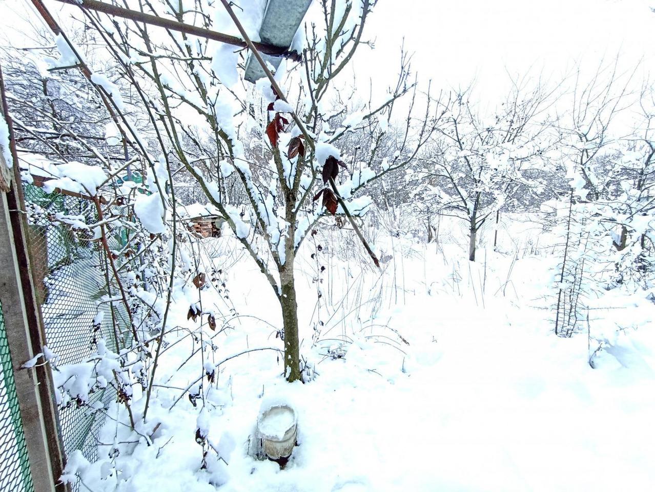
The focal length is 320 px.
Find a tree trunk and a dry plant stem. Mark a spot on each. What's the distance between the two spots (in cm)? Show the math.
Tree trunk: at (290, 323), depth ≈ 281.0 cm
Dry plant stem: at (114, 267), depth ≈ 223.8 cm
Difference in the image plane ≈ 126.3 cm
Depth difference = 281.0 - 223.8 = 57.2 cm
Distance = √(difference in the image plane² + depth difference²) = √(126.3² + 57.2²) = 138.6 cm
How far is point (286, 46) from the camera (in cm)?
152.8
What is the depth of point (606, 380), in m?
2.75
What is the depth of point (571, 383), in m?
2.81
